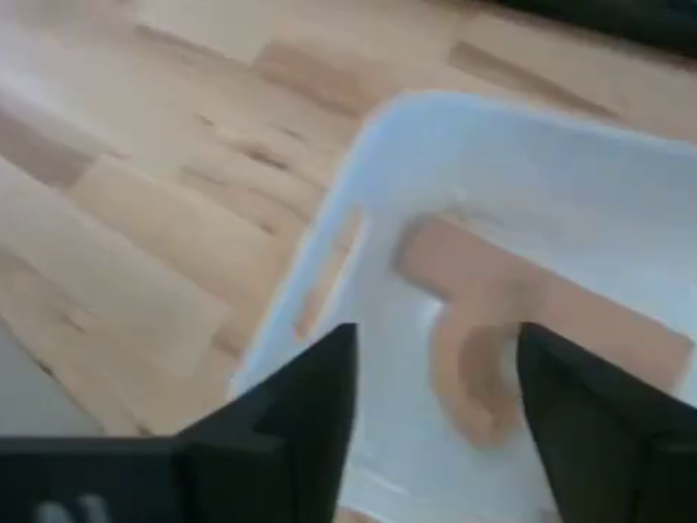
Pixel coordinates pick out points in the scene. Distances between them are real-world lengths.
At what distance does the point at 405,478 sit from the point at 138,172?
0.240m

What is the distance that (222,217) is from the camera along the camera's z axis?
27.2cm

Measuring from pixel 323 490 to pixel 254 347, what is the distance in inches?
6.28

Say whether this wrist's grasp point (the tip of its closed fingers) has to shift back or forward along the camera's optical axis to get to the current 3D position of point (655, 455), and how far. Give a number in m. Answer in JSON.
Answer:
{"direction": "back", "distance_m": 0.054}

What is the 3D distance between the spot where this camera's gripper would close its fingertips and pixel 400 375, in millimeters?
99

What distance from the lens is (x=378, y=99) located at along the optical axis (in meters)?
0.268

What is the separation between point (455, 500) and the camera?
0.185 metres

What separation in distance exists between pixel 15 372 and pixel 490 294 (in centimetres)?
26.2

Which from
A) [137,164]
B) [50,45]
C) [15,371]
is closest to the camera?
[15,371]

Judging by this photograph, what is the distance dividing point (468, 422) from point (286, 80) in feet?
0.740

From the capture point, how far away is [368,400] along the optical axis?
0.205 m

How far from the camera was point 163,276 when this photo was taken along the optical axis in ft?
0.888

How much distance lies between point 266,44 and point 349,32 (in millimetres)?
57

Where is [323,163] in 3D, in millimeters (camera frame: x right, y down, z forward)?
(-13, -55, 264)

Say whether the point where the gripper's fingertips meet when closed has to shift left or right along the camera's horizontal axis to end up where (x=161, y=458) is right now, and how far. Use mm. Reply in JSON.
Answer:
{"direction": "left", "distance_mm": 35}

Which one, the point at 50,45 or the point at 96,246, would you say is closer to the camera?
the point at 96,246

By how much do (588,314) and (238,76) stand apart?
0.253 metres

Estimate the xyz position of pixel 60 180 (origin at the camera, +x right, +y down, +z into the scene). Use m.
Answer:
(-0.188, -0.053, 0.325)

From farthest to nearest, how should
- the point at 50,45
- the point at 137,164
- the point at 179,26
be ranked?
the point at 50,45 > the point at 179,26 > the point at 137,164

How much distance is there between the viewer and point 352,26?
29.4 cm

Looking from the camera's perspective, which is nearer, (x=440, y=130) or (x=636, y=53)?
(x=440, y=130)

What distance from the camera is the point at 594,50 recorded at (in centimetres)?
23.6

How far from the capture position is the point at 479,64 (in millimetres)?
255

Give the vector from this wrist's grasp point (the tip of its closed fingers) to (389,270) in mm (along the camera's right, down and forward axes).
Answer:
(-2, -15, 100)

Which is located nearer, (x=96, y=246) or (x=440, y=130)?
(x=440, y=130)

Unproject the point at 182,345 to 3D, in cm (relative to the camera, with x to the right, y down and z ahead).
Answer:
(-8.5, 4.3, 25.1)

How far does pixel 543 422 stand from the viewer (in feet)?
0.282
